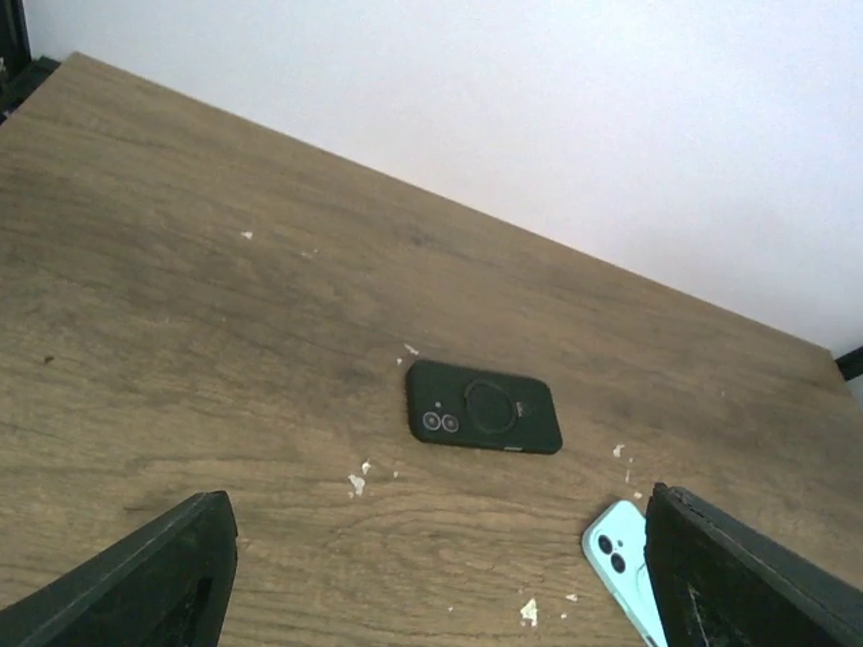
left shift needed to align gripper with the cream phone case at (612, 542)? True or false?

False.

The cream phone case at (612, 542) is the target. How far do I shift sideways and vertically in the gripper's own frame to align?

Right: 151 mm, down: 288 mm.

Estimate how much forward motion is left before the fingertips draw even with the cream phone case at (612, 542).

263 mm.

